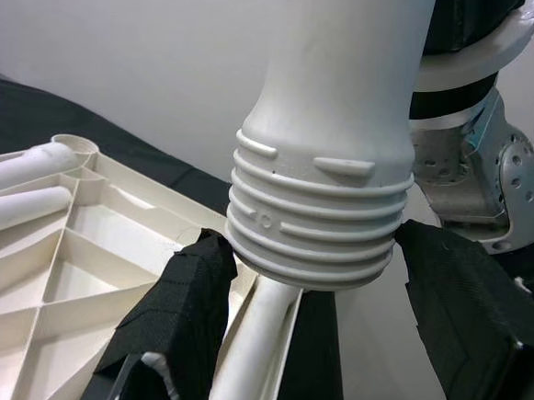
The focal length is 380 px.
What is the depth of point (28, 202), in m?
0.329
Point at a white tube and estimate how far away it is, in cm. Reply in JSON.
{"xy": [14, 210], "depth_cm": 31.4}
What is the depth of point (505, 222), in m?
0.236
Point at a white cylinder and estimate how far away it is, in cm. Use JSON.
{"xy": [322, 177], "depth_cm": 8.5}
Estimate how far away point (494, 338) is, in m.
0.062
